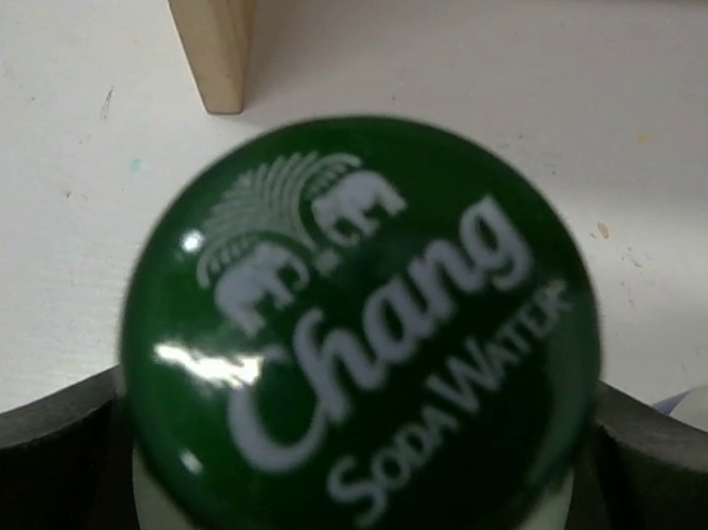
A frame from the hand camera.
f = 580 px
In three-dimensional space, how far apart are the shelf leg @ (211, 6) and the spot at (83, 208) (centimeters)?
Answer: Taking depth into account, the shelf leg @ (211, 6) and the spot at (83, 208) are 8.7 cm apart.
What's the range from the camera to the spot at (619, 215) (centimeters)?
Answer: The spot at (619, 215) is at a depth of 22.1 cm.
For this image, determine the depth of the spot at (18, 166). Answer in centimeters.
Answer: The range from the camera to the spot at (18, 166) is 22.5 cm.
